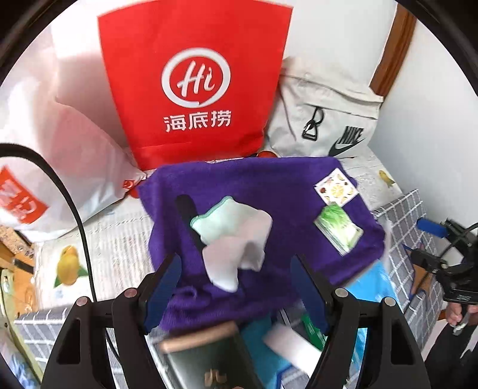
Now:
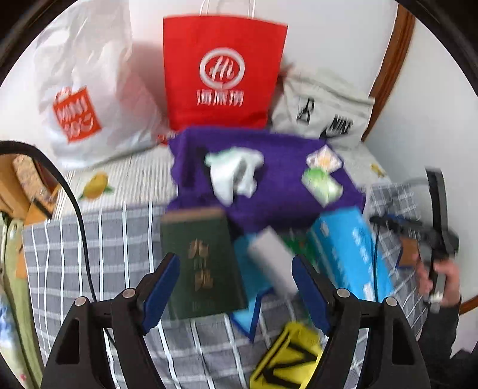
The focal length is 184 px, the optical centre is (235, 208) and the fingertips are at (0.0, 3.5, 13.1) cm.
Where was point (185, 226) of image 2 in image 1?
[191, 353]
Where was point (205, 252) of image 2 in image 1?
[222, 380]
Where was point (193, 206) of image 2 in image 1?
[193, 316]
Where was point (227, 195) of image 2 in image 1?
[231, 284]
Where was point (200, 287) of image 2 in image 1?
out of view
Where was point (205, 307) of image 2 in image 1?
out of view
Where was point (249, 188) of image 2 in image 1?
[256, 264]
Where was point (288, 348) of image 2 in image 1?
out of view
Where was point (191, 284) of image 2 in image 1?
out of view
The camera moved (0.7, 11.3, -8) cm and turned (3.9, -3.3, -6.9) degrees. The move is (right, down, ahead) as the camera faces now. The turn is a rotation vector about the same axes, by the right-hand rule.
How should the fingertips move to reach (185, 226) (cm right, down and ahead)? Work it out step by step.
Same point in image 1: (191, 353)
Lens distortion: too large to triangulate
Depth by eye ≈ 19.7 cm
Right of the camera ≈ -5.5 cm
Down from the camera ≈ 2.1 cm
Offset = (right, down, depth) - fingertips = (-5.5, 2.1, 19.7) - (0.0, 3.5, 13.1) = (-5.5, -1.4, 6.6) cm
Between the fingers? no
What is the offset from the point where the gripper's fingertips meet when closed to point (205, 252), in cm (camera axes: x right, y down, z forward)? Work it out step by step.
Same point in image 1: (222, 380)
Lens distortion: too large to triangulate
Depth by eye ≈ 18.5 cm
Right of the camera ≈ -3.1 cm
Down from the camera ≈ 4.6 cm
Offset = (right, down, depth) - fingertips = (-3.1, 4.6, 18.5) - (0.0, 3.5, 13.1) = (-3.1, 1.1, 5.4) cm
Between the fingers? no
